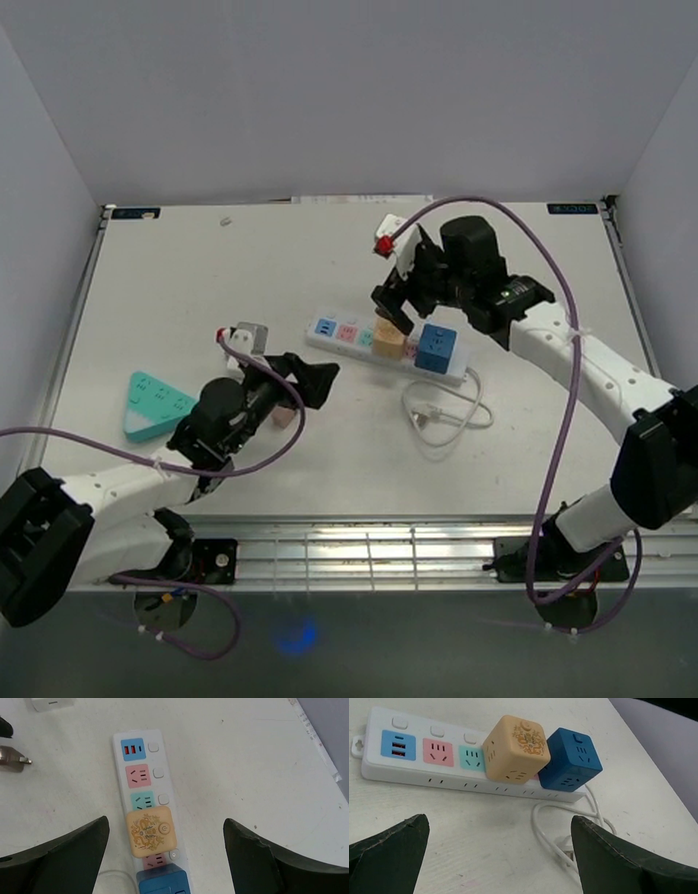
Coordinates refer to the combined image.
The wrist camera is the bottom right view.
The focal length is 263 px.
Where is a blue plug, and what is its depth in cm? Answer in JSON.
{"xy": [569, 759], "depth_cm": 31.3}
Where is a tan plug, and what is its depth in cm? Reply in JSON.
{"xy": [515, 747], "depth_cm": 27.3}
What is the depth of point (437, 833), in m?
0.280
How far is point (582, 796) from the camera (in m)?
0.402
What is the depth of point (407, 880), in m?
0.121
